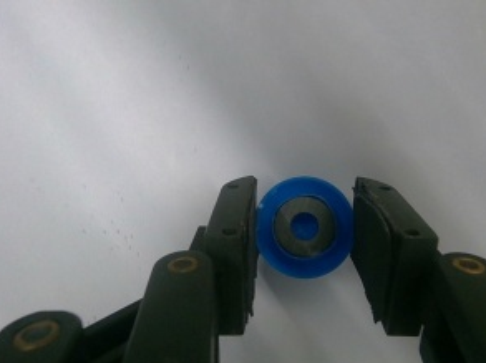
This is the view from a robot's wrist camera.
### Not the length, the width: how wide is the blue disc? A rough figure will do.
approx. 2 cm

